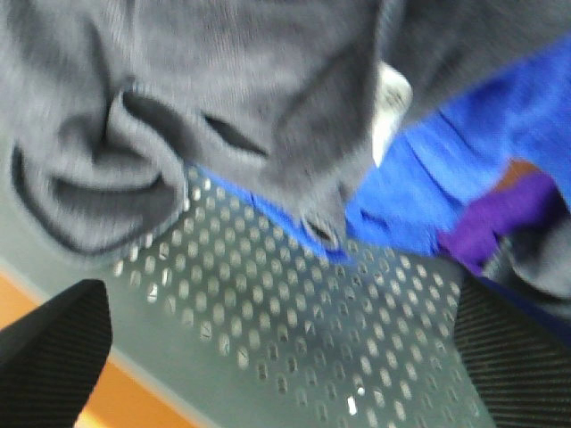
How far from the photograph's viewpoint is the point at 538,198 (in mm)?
216

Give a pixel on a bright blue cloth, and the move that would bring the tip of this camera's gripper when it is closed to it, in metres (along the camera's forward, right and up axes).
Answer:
(446, 178), offset (0.075, 0.072, 0.039)

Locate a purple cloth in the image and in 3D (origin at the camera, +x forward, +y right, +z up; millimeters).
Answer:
[500,218], at (229, 112, -13)

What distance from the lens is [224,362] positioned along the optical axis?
197 millimetres

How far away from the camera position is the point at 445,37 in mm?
151

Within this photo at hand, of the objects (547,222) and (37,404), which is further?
(547,222)

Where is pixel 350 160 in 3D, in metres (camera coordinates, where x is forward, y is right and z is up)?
(0.154, 0.023, 0.012)

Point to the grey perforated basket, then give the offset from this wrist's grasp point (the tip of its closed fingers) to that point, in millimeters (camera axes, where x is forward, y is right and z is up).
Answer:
(294, 312), offset (100, 6, -27)

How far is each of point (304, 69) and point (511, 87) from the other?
76 mm

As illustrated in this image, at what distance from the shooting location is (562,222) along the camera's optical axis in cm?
19.7

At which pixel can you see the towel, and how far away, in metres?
(224, 99), 0.201 metres

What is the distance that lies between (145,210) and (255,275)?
64mm

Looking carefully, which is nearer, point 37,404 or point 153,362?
point 37,404

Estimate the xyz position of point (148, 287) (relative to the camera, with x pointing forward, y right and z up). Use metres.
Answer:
(0.208, -0.064, -0.044)

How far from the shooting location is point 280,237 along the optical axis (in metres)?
0.249

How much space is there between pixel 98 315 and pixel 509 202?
0.195m

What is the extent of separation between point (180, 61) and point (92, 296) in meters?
0.115

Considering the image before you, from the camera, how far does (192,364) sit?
0.192m

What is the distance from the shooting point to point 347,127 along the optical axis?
0.513ft

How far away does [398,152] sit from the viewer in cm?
19.9
